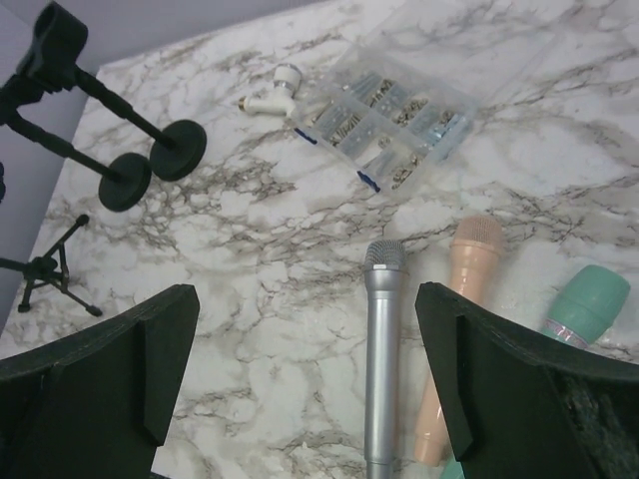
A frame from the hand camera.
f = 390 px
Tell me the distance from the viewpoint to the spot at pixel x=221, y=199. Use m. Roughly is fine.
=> 0.58 m
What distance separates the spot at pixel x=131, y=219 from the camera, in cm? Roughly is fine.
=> 64 cm
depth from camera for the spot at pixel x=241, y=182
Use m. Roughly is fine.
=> 0.57 m
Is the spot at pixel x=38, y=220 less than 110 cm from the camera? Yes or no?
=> Yes
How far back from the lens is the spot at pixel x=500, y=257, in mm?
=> 396 mm
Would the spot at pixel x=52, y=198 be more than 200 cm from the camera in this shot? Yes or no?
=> No
